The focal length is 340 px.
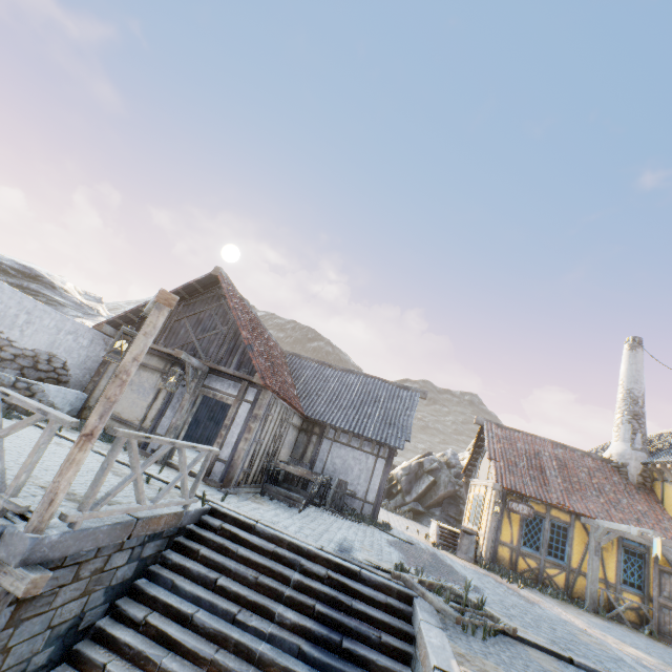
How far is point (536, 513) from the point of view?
42.3 ft

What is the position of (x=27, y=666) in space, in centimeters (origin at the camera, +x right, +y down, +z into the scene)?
(-360, 386, 393)

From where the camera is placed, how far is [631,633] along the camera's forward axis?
10234 millimetres

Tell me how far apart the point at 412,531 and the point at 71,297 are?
83.5ft

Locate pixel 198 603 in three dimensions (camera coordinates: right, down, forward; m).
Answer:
(-2.21, 4.31, 5.42)

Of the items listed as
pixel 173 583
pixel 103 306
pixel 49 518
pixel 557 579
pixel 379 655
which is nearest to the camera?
pixel 49 518

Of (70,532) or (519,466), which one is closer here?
(70,532)

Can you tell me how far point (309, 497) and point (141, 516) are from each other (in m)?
6.12

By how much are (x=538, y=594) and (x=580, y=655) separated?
5684 millimetres

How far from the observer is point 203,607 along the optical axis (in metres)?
5.39

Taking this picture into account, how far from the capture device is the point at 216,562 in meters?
6.05

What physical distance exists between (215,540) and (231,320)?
6.32m

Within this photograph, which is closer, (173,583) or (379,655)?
(379,655)

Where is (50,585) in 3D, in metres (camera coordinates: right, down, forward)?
(-3.34, 2.92, 3.93)

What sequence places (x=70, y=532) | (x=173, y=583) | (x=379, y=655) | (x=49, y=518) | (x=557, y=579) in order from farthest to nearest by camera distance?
(x=557, y=579) → (x=173, y=583) → (x=379, y=655) → (x=70, y=532) → (x=49, y=518)

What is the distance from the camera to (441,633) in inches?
195

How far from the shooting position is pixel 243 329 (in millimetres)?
9961

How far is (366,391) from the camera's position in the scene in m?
16.0

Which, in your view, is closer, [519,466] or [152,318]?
[152,318]

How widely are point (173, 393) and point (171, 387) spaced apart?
1794 millimetres

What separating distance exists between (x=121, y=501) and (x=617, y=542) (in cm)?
1615

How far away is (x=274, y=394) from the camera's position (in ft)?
34.2

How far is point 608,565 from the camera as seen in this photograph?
39.6 ft
